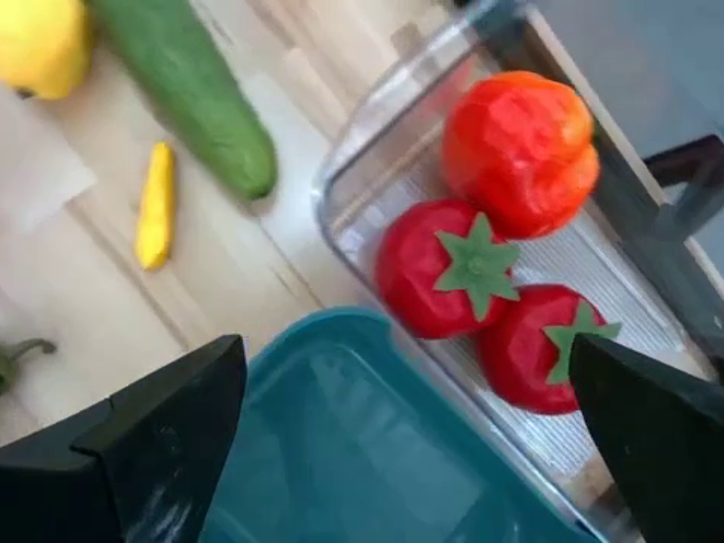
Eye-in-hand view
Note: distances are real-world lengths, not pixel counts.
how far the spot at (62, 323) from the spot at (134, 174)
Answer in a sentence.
The actual distance between the spot at (62, 323) and the spot at (134, 174) is close to 8.5 centimetres.
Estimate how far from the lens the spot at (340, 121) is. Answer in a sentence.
The camera's distance to the spot at (340, 121) comes out to 28.1 centimetres.
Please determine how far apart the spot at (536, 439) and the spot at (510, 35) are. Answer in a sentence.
Between the spot at (536, 439) and the spot at (510, 35), the distance is 23.7 centimetres.
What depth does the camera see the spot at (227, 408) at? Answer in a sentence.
Looking through the camera, the spot at (227, 408) is about 9.6 centimetres away.
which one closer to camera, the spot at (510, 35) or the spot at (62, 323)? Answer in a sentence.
Comparing how far the spot at (510, 35) and the spot at (62, 323) are from the camera, the nearer is the spot at (62, 323).
